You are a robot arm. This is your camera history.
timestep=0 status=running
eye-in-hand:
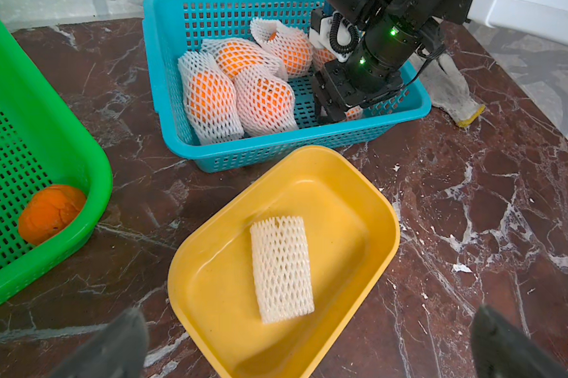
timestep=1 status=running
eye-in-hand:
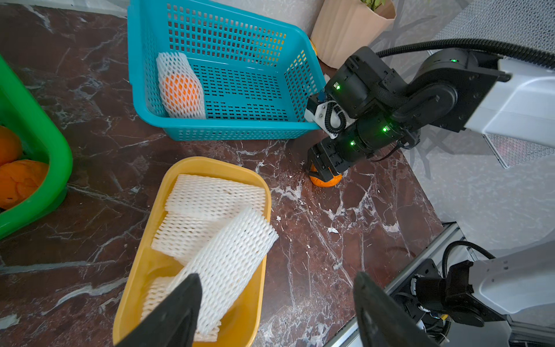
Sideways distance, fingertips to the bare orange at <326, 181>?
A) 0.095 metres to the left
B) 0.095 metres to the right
B) 0.095 metres to the right
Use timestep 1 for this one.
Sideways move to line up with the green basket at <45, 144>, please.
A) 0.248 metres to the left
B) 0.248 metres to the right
A) 0.248 metres to the left
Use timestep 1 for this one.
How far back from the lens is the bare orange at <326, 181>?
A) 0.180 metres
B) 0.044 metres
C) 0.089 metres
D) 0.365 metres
D) 0.365 metres
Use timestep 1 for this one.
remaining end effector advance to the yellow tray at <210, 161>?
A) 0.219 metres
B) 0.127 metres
A) 0.219 metres
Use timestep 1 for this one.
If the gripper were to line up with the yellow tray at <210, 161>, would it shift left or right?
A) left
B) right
A) left
